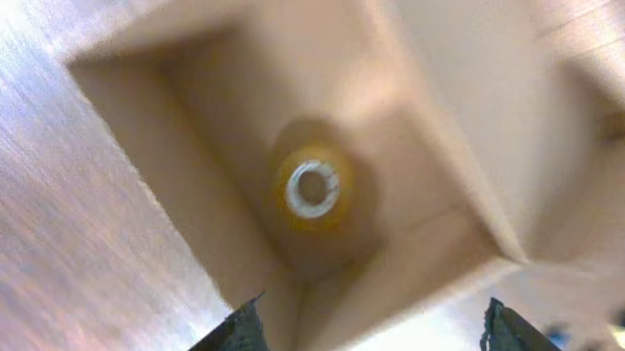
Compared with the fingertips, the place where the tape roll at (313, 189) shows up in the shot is higher.
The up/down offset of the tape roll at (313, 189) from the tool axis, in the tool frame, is 6.4 centimeters down.
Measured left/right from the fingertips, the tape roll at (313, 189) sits 4.5 centimeters to the left.
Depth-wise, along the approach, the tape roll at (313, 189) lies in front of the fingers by 19.2 centimeters.
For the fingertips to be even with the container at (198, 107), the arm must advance 20.3 centimeters.
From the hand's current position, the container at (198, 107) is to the left.
